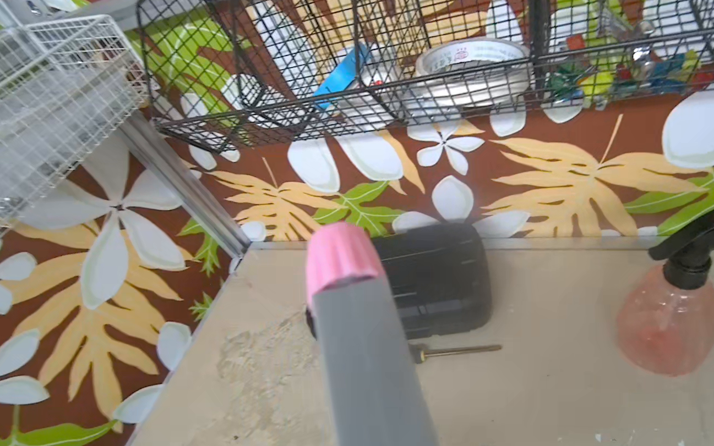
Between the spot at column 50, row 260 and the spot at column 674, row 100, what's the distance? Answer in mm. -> Around 788 mm
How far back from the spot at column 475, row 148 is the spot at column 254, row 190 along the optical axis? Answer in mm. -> Around 230 mm
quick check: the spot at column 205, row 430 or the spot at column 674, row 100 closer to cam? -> The spot at column 674, row 100
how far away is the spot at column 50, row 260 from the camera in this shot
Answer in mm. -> Around 573 mm
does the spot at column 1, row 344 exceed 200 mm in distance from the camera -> Yes
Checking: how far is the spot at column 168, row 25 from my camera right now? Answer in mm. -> Around 507 mm
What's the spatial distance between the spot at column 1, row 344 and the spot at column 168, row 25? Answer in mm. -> Around 421 mm
